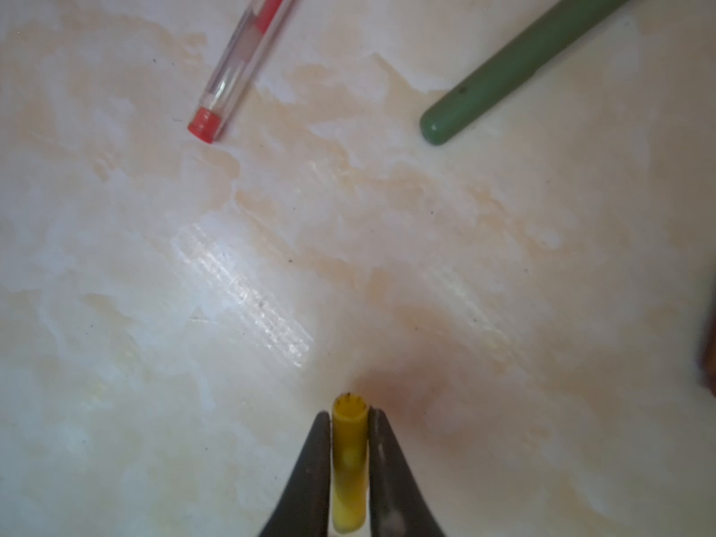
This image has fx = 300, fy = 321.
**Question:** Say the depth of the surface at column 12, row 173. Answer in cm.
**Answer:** Roughly 10 cm.

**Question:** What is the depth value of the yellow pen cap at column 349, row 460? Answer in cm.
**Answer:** I'd estimate 9 cm.

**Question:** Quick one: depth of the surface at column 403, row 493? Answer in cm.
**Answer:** Roughly 7 cm from the viewpoint.

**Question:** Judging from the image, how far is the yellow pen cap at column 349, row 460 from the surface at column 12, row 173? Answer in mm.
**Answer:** It comes to 151 mm.

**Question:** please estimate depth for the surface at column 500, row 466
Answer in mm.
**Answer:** The camera is 111 mm from the surface at column 500, row 466.

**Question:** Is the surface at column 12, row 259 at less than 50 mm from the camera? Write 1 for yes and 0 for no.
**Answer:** 0

